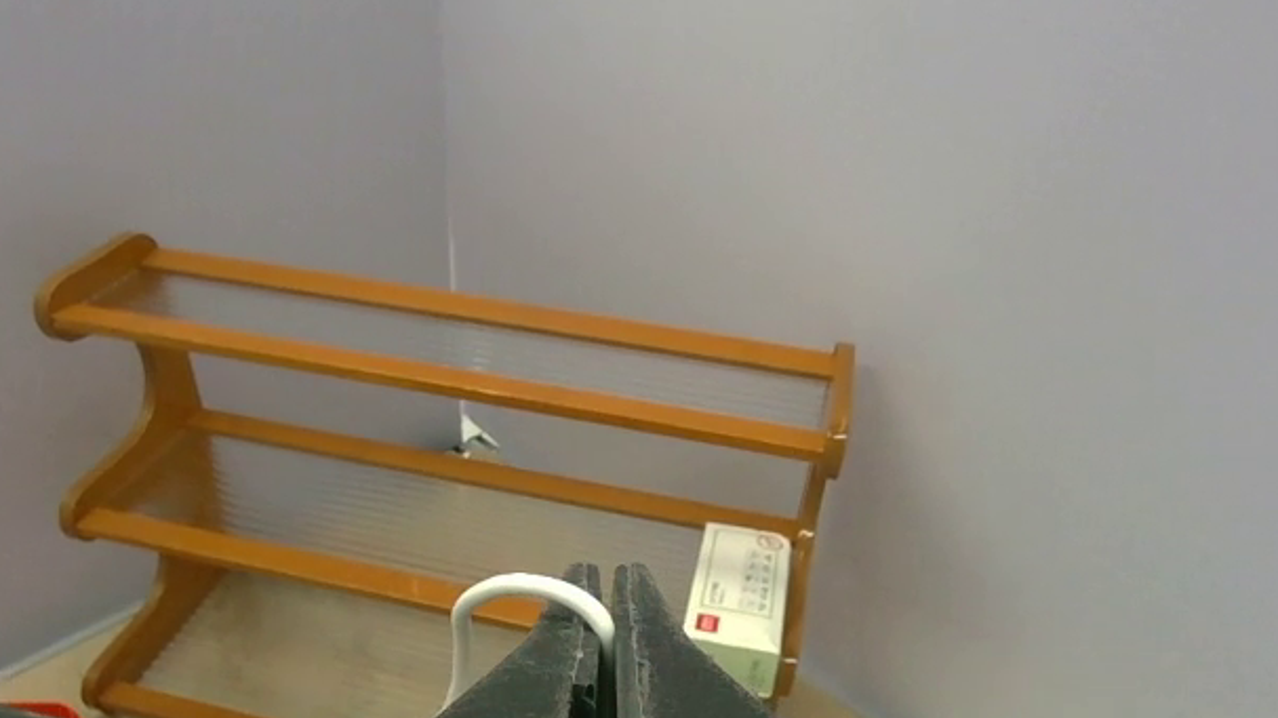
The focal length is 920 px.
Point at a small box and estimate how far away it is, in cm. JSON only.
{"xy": [733, 624], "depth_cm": 51.5}
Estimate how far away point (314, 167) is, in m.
0.738
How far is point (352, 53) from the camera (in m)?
0.713
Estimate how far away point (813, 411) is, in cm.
55.7
